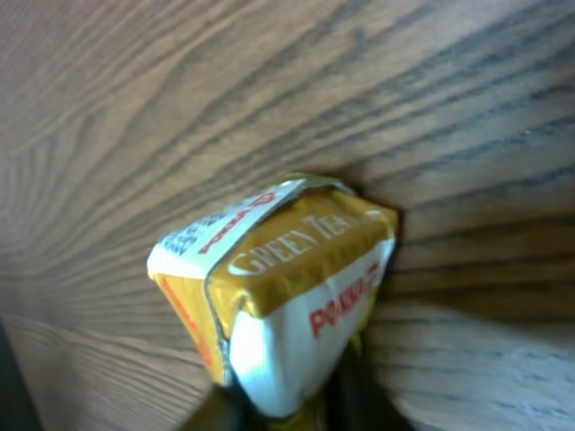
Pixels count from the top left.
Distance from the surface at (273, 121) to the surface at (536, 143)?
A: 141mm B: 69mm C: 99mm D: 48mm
B
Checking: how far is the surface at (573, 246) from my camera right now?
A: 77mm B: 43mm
A
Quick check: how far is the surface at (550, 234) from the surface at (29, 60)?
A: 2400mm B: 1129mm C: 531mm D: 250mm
D
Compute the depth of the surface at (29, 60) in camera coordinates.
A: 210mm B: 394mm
A
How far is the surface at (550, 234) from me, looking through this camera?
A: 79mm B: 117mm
A
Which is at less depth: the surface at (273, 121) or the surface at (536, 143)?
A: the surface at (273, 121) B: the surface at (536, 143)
B
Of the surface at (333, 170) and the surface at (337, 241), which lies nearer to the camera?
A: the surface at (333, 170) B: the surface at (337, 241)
B
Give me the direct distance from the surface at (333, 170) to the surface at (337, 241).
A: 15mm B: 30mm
B
